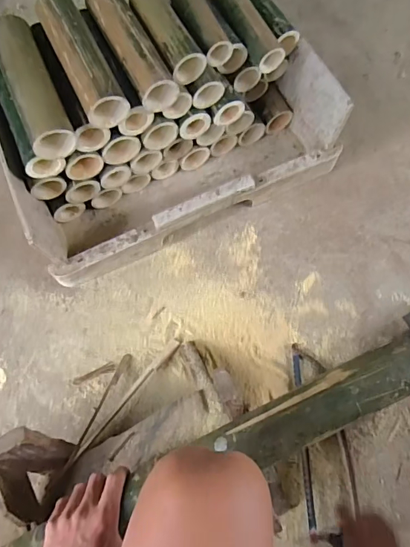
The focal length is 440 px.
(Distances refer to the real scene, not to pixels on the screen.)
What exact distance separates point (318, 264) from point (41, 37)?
0.64 metres

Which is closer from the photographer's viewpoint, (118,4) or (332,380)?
(332,380)

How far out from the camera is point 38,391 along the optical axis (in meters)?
0.78

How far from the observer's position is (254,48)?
758mm

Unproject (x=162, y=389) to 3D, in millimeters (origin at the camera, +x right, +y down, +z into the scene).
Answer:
(-75, 204, 774)

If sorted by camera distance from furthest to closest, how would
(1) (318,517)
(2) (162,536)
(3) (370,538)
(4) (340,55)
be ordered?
(4) (340,55) > (1) (318,517) > (3) (370,538) > (2) (162,536)

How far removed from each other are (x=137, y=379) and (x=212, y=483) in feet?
1.39

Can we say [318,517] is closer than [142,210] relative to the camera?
Yes

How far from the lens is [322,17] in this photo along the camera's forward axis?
107.7cm

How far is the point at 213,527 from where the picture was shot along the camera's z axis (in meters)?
0.35

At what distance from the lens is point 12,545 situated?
1.791 feet

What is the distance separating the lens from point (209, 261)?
855mm

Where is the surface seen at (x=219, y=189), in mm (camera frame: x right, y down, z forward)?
(26, -155, 805)

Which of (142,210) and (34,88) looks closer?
(34,88)

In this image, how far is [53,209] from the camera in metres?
0.82

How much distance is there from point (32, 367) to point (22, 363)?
2.0 centimetres

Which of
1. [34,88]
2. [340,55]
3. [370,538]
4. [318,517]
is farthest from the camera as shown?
[340,55]

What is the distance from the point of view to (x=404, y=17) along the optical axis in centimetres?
108.5

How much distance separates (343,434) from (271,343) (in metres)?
0.19

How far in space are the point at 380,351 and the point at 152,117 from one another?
507 millimetres

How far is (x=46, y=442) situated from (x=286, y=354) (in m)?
0.42

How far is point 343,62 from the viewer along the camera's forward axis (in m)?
1.02

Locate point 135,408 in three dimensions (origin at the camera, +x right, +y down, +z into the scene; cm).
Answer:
(-12.0, 23.2, 75.8)
